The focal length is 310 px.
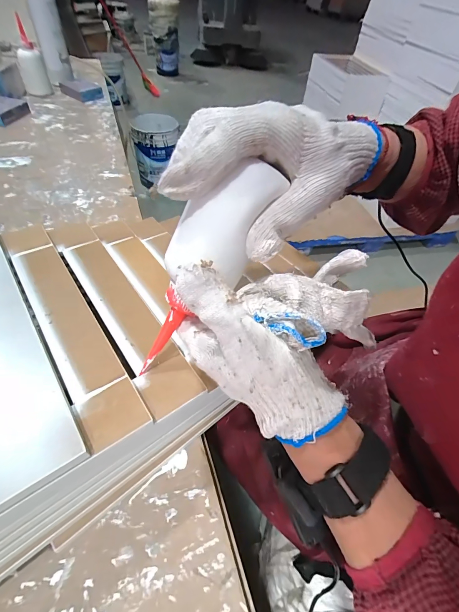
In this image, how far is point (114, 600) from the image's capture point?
225 mm

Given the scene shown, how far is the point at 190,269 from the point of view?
0.601 ft

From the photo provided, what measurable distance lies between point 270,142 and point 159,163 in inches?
76.55

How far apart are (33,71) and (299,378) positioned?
3.480 feet

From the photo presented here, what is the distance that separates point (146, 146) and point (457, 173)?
1.847 metres

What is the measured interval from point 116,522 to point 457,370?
27.4cm

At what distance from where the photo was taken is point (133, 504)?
0.263 meters

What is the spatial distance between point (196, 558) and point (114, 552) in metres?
0.064

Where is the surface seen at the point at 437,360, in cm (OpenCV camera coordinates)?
(11.8, 3.1, 17.4)

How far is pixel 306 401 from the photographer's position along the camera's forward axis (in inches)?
7.43

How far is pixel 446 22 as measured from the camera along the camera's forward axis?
123.4cm

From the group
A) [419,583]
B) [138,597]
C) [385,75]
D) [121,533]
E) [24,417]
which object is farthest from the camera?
[385,75]

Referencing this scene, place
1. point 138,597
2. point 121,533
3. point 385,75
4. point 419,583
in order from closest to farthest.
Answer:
point 419,583 → point 138,597 → point 121,533 → point 385,75

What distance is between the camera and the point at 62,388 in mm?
210

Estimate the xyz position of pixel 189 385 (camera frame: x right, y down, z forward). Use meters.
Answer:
(-0.032, 0.063, 0.244)

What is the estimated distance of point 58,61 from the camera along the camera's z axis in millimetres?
860

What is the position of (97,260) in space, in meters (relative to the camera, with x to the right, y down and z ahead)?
(-0.141, -0.048, 0.325)

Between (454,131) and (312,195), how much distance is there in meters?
0.171

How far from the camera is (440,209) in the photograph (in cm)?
29.5

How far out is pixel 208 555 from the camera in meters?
0.246

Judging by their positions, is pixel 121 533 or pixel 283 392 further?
pixel 121 533

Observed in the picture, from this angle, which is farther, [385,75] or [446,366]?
[385,75]
